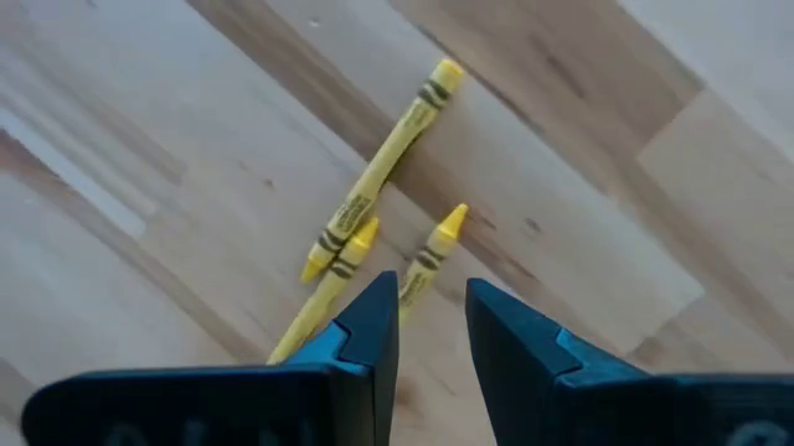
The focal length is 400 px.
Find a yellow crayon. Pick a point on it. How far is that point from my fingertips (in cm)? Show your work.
Where the fingertips would meet: pixel (443, 291), depth ≈ 10.9 cm
Yellow crayon: pixel (439, 86), depth ≈ 12.8 cm
Forward = object depth − fingertip depth = 12.8 − 10.9 = 1.9 cm
Right of the fingertips ≈ 0.1 cm
Down from the fingertips ≈ -6.2 cm
Total distance = √(forward² + right² + down²) = √(1.9² + 0.1² + (-6.2)²) = 6.5 cm
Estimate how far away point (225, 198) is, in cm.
15.0
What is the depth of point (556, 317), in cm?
14.2
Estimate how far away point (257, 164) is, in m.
0.146
